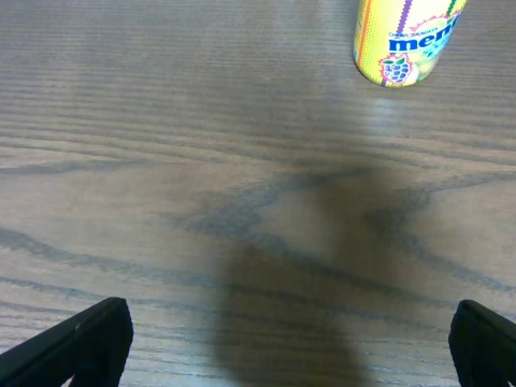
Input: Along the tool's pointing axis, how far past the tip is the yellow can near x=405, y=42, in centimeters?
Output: 14.3 cm or so.
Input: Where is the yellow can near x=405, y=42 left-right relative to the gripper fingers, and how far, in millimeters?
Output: Approximately 67 mm to the right.
